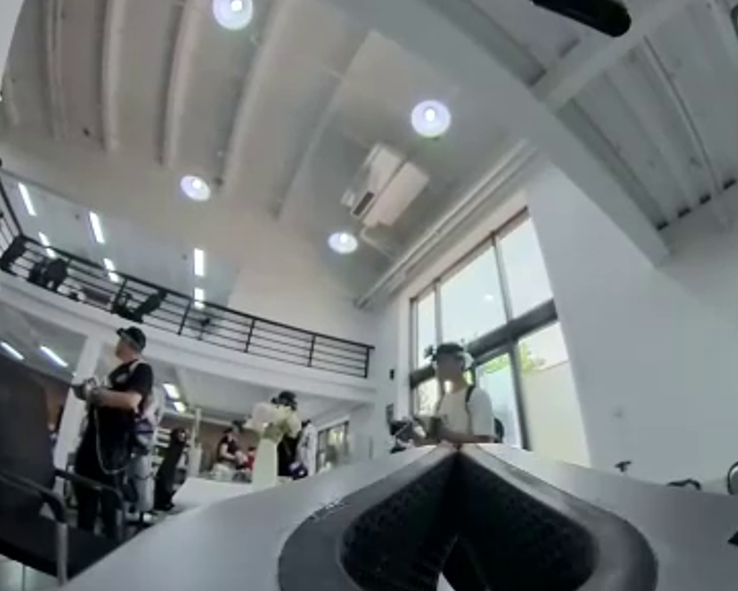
Input: How far is the surface at [351, 403] from me, looking through this camera? Answer in a sentence.
Output: The surface at [351, 403] is at a depth of 586 centimetres.
Input: Pick the farther one: the surface at [527, 310] or the surface at [320, 259]. Answer in a sentence.
Output: Checking the surface at [527, 310] against the surface at [320, 259], the farther from the camera turns out to be the surface at [320, 259].
Input: Which one is deeper in the image, the surface at [525, 286] or the surface at [499, 48]? Answer in a sentence.
Output: Between the surface at [499, 48] and the surface at [525, 286], the greater distance from the camera belongs to the surface at [525, 286].
Input: Is the surface at [499, 220] in excess of 1100 centimetres from the lens?
Output: no
